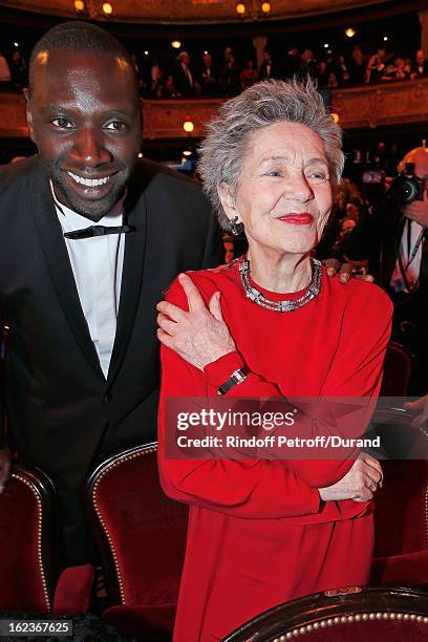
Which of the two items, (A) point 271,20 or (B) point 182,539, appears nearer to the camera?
(B) point 182,539

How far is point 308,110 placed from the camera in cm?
112

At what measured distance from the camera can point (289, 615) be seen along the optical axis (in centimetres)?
83

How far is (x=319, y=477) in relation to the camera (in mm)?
1048

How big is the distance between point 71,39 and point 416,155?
2399 mm

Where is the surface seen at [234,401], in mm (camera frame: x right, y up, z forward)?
(40, -155, 1077)

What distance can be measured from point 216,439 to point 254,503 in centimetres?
15

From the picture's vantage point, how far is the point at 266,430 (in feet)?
3.59

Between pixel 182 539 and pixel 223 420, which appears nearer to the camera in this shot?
pixel 223 420

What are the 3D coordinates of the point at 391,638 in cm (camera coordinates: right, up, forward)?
(27, -49, 85)

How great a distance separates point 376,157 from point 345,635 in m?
12.1

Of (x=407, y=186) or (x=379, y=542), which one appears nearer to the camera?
(x=379, y=542)

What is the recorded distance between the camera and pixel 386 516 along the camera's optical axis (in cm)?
180

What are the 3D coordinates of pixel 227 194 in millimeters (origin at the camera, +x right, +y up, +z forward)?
(29, 277, 1218)

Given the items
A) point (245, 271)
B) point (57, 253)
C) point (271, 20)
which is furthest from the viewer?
point (271, 20)

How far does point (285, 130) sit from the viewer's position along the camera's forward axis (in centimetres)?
111

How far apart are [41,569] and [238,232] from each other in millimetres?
1010

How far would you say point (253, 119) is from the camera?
1117 millimetres

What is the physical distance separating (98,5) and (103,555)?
14.3 meters

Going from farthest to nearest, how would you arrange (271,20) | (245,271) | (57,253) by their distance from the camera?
(271,20)
(57,253)
(245,271)

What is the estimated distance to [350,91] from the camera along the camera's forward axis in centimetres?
1209

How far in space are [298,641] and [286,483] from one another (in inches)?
10.9

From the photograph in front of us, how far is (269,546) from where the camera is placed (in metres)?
1.16
